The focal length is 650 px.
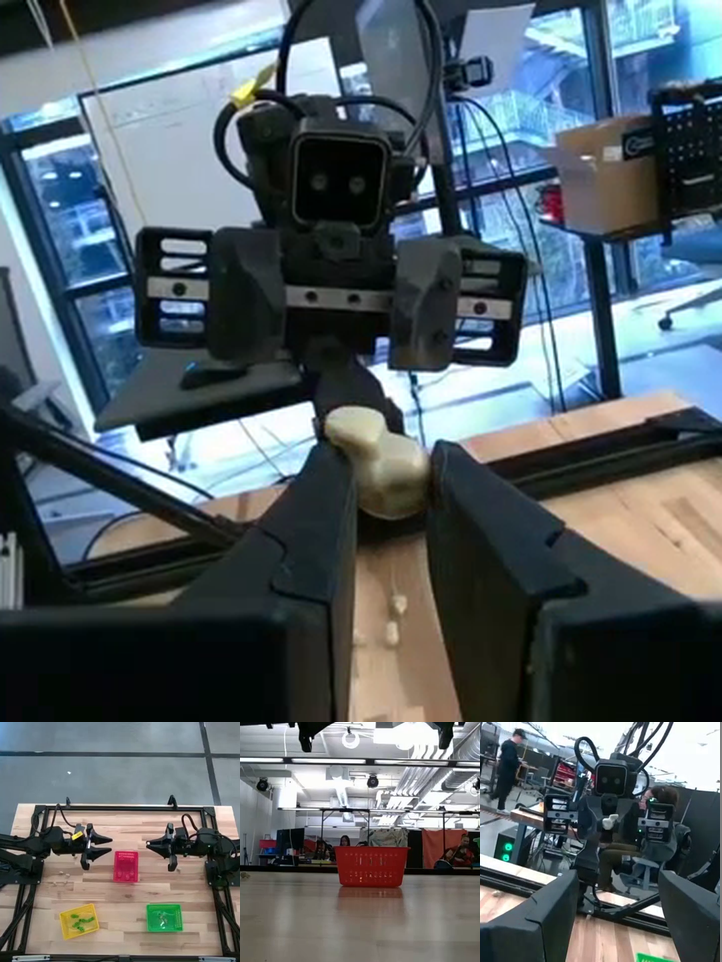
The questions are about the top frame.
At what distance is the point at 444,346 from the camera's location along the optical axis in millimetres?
293

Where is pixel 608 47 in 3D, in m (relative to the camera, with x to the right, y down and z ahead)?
(1.263, -1.605, 3.336)

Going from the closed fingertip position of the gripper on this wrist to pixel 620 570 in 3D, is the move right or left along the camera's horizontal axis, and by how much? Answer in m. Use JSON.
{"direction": "right", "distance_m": 0.019}

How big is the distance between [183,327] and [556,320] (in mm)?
3439

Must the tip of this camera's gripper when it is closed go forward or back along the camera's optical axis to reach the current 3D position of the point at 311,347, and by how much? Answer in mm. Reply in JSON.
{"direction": "forward", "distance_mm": 210}

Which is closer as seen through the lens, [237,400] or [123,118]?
[237,400]

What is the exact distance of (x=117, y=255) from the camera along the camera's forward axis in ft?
11.336

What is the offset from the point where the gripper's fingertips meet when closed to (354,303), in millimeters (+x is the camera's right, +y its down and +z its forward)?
(-10, -46, 201)

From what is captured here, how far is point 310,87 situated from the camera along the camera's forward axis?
3074 millimetres

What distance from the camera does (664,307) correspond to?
11.523ft

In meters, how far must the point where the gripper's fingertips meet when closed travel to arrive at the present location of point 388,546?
0.581

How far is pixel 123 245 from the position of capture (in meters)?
3.069

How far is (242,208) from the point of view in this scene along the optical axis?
3.102 meters

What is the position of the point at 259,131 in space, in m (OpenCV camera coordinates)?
(-0.056, -0.126, 0.354)

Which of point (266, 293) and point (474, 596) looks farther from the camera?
point (266, 293)

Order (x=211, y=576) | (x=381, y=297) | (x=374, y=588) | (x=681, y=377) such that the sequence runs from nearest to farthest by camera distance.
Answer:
1. (x=211, y=576)
2. (x=381, y=297)
3. (x=374, y=588)
4. (x=681, y=377)

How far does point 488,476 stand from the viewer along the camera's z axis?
92 millimetres

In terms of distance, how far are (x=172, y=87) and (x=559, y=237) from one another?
202.6cm

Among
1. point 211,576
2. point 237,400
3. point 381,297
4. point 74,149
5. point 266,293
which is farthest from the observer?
point 74,149

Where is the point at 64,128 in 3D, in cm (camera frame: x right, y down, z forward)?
(-149.6, -117.1, 320.9)

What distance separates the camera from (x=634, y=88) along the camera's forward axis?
342.5 cm

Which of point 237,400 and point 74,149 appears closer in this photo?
point 237,400

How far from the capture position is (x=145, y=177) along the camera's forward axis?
9.777ft

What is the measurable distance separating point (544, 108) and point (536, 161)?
10.33 inches

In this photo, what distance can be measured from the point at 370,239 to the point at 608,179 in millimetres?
2132

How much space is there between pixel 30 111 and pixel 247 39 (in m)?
1.116

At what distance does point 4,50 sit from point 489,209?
99.67 inches
